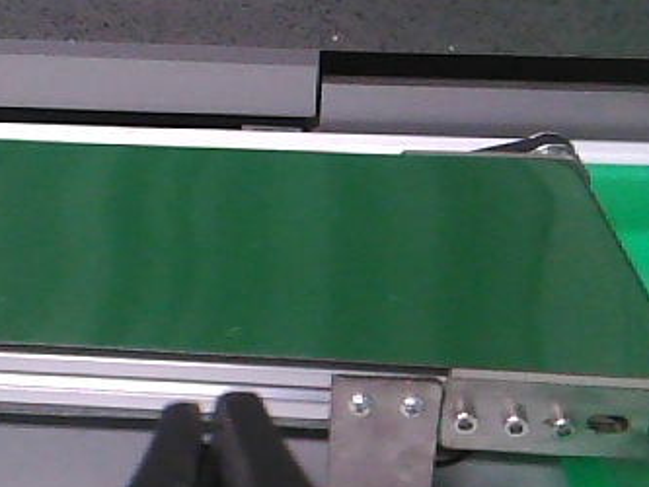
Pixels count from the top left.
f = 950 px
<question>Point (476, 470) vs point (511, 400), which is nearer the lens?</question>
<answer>point (511, 400)</answer>
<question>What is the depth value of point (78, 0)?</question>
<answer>55 centimetres</answer>
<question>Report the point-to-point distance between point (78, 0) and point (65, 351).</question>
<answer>31 centimetres</answer>
